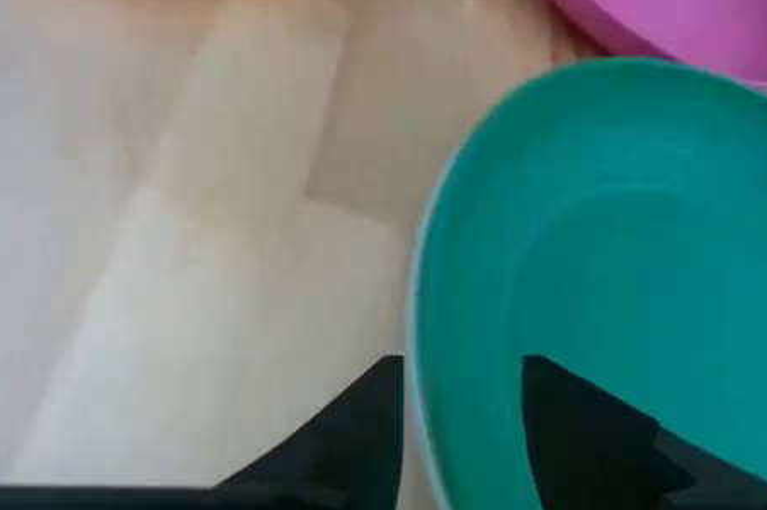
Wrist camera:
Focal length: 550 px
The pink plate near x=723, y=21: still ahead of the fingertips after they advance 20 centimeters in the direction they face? Yep.
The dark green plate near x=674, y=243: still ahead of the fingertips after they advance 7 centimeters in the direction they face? Yep.
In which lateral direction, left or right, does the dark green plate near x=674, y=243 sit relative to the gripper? Right.
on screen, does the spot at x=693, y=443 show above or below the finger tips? Below.
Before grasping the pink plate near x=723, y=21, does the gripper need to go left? Nope.
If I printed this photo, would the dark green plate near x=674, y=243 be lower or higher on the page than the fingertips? Higher.
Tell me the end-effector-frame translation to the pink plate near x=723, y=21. Right by 17.3 centimeters, then up by 9.0 centimeters, then forward by 25.6 centimeters.
